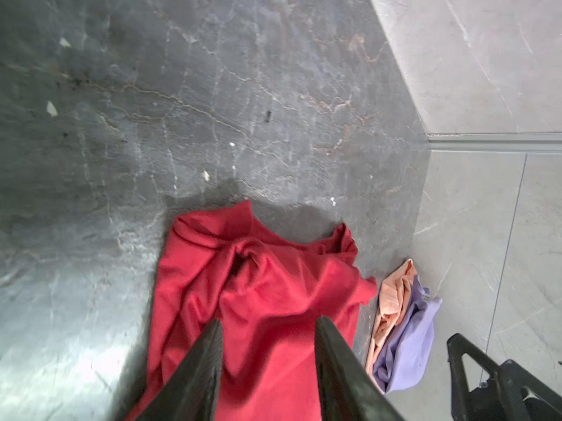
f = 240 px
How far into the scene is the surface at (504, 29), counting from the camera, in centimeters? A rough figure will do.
~30 cm.
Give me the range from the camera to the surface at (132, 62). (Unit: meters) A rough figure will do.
~0.10 m.
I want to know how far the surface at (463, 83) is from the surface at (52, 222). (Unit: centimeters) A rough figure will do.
~56 cm.
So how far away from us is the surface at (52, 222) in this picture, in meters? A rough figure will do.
~0.09 m.
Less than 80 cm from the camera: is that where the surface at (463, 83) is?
Yes.
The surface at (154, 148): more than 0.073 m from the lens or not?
Yes.
